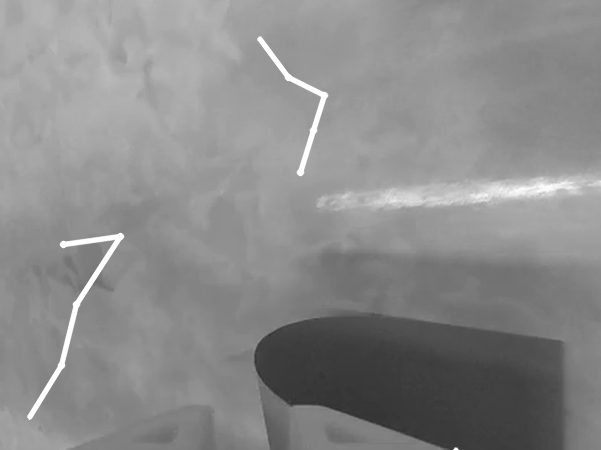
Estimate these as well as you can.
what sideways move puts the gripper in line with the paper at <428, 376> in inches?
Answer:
right by 2
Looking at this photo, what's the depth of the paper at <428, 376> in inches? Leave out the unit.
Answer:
7
